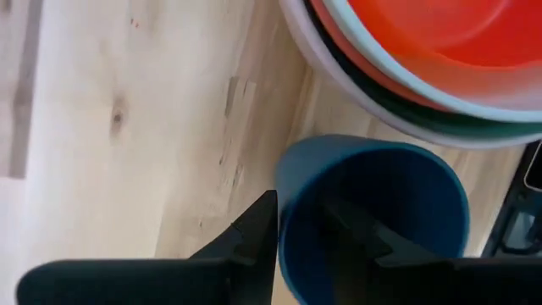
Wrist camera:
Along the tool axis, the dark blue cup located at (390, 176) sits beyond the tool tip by 3.1 cm.
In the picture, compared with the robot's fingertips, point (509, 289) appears lower.
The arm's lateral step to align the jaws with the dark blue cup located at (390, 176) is 5.0 cm to the right.
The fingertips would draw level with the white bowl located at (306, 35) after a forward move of 1.1 cm.
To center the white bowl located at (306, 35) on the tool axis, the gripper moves 0.2 cm to the right and 6.2 cm up.
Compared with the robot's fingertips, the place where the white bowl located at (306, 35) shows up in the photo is higher.
